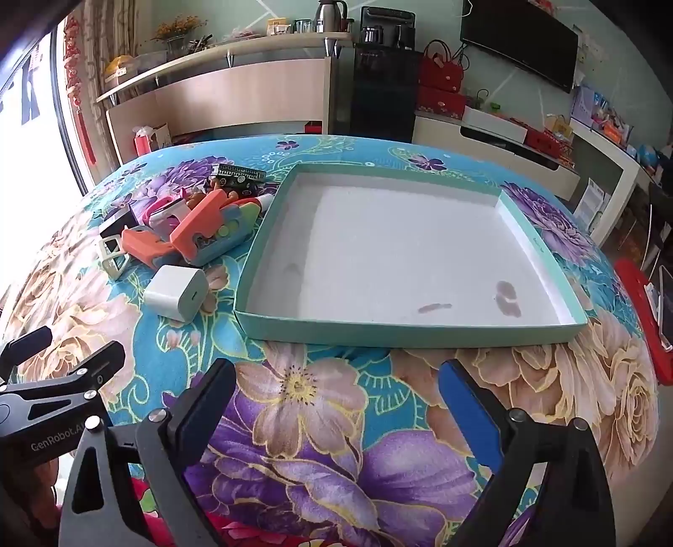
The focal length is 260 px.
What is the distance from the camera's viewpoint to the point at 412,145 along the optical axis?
0.432 metres

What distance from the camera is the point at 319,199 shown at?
0.954 feet

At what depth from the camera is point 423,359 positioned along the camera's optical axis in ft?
0.545

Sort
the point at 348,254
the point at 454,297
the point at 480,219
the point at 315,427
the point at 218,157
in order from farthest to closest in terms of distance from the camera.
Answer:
the point at 218,157 > the point at 480,219 > the point at 348,254 > the point at 454,297 > the point at 315,427

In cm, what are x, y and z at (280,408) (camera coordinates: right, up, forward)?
(-3.3, -7.2, 14.2)

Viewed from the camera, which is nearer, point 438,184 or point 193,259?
point 193,259

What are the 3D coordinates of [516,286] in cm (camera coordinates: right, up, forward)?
(18.0, 0.3, 21.0)

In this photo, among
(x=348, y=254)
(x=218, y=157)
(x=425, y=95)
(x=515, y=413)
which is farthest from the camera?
(x=425, y=95)

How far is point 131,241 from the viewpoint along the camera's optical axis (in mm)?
191

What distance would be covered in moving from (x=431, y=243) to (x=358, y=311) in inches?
4.50

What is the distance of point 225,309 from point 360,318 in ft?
0.340

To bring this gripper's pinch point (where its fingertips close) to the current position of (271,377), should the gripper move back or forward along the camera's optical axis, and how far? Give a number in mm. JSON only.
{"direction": "forward", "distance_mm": 26}

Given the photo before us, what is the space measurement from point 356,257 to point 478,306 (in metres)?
0.115

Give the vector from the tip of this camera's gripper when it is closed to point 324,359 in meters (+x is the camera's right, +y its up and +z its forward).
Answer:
(-0.008, -0.010, 0.036)

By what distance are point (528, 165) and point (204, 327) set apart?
179.0cm

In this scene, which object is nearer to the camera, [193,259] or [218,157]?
[193,259]

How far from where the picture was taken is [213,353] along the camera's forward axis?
16.2 centimetres

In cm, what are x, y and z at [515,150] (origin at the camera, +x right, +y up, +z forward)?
(107.9, 83.3, 109.5)

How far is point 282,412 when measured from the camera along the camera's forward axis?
14.0cm

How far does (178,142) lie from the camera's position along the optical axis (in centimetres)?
121.5

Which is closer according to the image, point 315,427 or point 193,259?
point 315,427

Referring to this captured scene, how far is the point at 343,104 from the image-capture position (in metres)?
1.241

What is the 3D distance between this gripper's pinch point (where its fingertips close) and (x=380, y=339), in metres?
0.042

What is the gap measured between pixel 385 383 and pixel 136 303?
0.220m

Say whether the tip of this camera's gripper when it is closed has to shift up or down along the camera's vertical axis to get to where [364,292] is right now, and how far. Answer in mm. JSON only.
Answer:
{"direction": "up", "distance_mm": 34}

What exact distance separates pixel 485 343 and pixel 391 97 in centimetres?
129.3

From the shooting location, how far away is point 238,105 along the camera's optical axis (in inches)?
46.42
